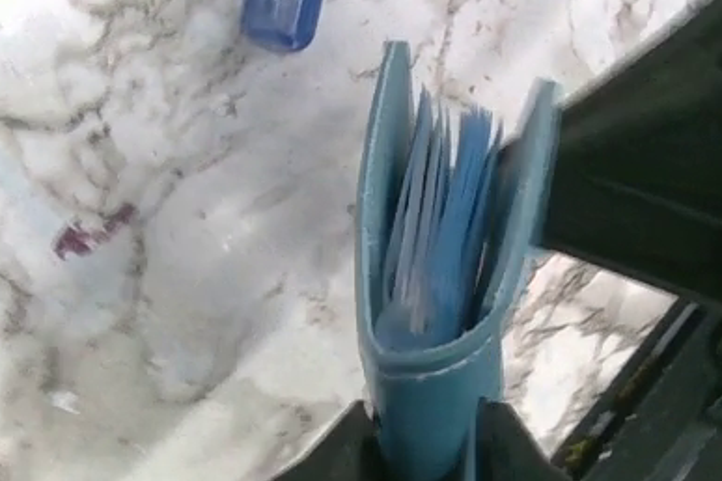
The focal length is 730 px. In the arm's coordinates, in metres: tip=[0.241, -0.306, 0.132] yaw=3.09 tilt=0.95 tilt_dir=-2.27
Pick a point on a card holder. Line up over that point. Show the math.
Card holder: pixel (435, 271)
Spot straight below the gripper: (216, 338)
Gap right in the image ≈ -0.022 m, after correcting for the viewing angle (in raw pixels, the point is right of the landing spot)
Gap up in the image ≈ 0.034 m
Image right, in the arm's axes = (cos(yaw), sin(yaw)) = (cos(3.09), sin(3.09)) = (-0.999, 0.052)
Image up, in the arm's axes = (-sin(yaw), cos(yaw)) = (-0.052, -0.999)
Move = gap right × image right + gap up × image up = -0.022 × (-0.999, 0.052) + 0.034 × (-0.052, -0.999) = (0.020, -0.035) m
Goal = tip + move = (0.241, -0.306) + (0.020, -0.035) = (0.261, -0.341) m
Length of the move = √(0.020² + (-0.035)²) = 0.040 m
Already lined up (within 0.02 m)? 0.040 ≥ 0.02, so no
